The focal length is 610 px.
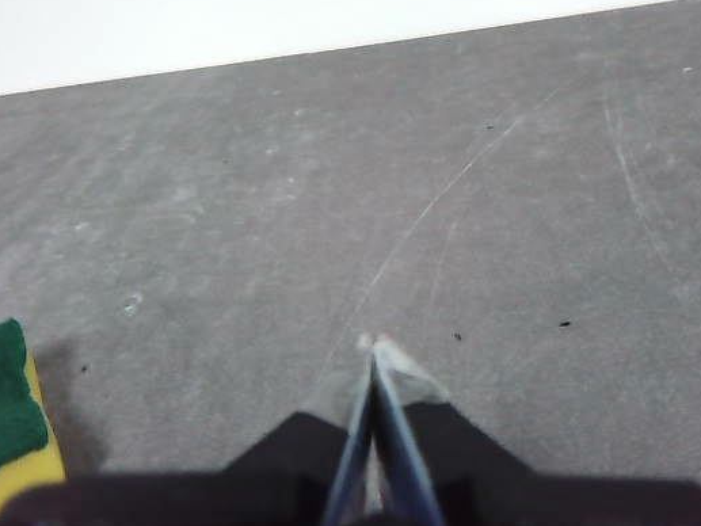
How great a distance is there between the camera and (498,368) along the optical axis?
28.6 centimetres

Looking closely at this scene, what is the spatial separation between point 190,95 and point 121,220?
0.270m

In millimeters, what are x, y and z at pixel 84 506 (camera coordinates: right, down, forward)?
(-23, 21, 56)

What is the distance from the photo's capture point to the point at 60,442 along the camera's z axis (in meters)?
0.294

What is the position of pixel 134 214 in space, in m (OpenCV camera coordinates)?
(-0.162, -0.036, 0.466)

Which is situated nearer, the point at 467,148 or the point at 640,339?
the point at 640,339

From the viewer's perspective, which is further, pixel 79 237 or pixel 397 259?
pixel 79 237

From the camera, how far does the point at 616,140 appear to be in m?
0.445

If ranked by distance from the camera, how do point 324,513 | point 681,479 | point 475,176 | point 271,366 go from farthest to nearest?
point 475,176, point 271,366, point 681,479, point 324,513

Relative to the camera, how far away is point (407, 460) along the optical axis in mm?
90

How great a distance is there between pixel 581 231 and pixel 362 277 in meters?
0.134

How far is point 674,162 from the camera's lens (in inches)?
16.04

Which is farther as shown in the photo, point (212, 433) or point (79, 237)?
point (79, 237)

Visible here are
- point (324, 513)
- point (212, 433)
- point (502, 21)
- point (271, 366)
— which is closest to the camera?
point (324, 513)

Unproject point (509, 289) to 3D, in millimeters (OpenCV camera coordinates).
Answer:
(86, 14, 329)

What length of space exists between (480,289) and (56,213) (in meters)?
0.343

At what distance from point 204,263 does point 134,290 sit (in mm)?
44

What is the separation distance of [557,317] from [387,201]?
0.525 feet

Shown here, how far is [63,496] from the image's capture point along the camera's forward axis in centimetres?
5.7

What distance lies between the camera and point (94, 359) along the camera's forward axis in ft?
1.106

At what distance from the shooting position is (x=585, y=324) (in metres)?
0.299

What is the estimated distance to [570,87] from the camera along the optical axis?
1.774 ft

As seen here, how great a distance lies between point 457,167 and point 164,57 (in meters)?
0.479
